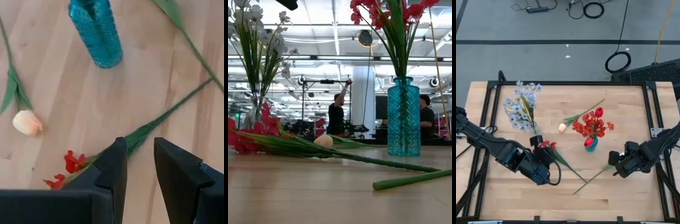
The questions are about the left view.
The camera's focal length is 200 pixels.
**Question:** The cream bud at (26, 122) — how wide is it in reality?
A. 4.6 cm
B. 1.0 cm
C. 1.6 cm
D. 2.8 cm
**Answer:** A

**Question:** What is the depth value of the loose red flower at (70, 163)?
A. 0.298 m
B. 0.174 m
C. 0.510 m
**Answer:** A

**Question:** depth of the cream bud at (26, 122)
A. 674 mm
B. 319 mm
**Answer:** B

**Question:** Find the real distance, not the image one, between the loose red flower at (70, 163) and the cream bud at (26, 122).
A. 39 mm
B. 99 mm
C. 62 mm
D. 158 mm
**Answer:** B

